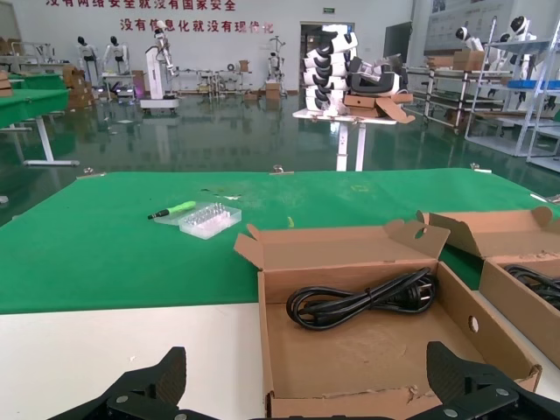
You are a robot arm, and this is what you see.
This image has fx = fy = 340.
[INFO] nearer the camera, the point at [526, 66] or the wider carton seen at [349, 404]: the wider carton seen at [349, 404]
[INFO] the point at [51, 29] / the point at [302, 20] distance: 14.1 feet
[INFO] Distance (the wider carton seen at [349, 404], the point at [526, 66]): 16.7 feet
